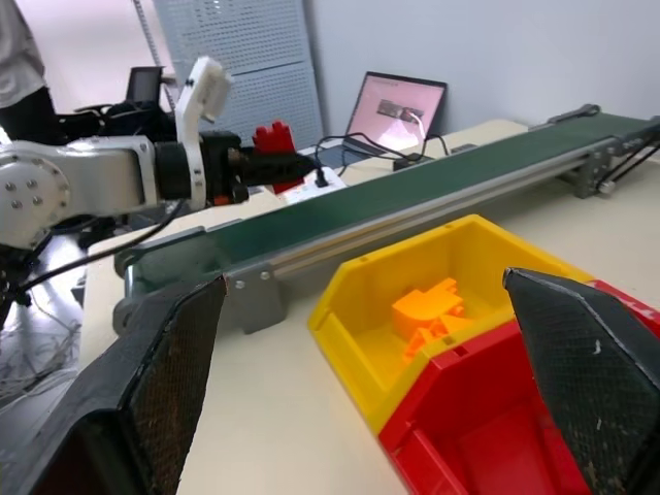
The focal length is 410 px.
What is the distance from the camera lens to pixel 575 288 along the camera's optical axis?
0.079 m

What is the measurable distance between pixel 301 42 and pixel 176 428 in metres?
1.544

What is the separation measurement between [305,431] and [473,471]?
4.51 inches

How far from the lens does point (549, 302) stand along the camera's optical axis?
84mm

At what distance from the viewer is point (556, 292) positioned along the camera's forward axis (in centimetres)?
8.2

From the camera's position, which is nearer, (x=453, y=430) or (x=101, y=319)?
(x=453, y=430)

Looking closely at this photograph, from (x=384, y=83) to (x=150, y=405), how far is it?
3.911 feet

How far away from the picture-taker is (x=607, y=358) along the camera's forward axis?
6.7 cm

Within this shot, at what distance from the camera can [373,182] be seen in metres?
0.469

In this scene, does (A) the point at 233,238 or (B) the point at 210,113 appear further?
(A) the point at 233,238

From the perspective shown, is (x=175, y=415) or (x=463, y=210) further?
(x=463, y=210)

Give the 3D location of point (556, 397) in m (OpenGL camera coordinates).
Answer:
(0.046, -0.030, -0.081)

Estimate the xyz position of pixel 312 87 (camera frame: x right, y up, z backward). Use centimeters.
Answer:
(-4.3, 59.9, -150.6)

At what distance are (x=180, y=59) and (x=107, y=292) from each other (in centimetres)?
106.6

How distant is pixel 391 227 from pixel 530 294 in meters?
0.314

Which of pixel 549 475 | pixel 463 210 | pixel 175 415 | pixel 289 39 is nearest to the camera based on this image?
pixel 175 415

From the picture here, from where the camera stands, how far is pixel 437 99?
979mm

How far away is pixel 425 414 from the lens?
0.762 feet

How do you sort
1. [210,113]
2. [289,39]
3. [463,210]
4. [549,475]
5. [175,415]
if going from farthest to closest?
[289,39]
[463,210]
[210,113]
[549,475]
[175,415]

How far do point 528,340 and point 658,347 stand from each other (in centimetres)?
3.0

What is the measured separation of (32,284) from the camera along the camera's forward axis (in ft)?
1.080

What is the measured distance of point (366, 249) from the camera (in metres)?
0.415

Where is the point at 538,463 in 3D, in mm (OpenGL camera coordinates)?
(130, -131, -244)
